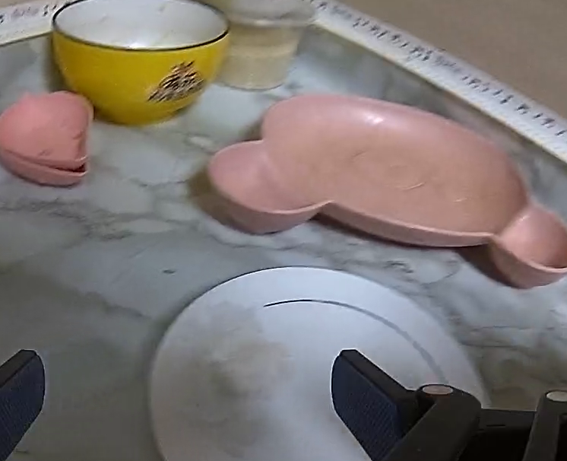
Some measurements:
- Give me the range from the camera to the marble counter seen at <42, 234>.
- approx. 30.7 cm
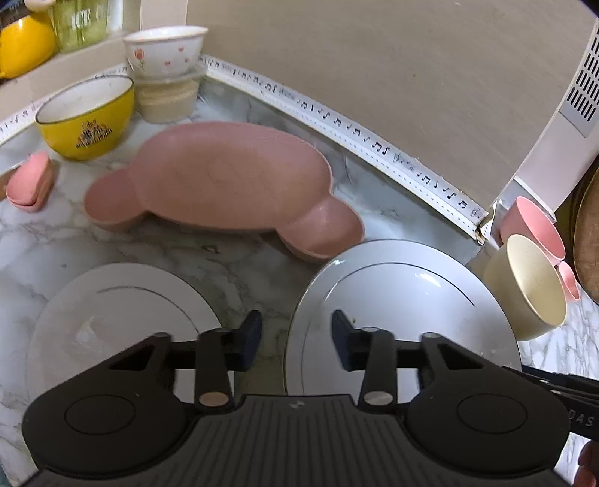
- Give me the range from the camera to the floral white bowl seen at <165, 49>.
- approx. 23.2 cm
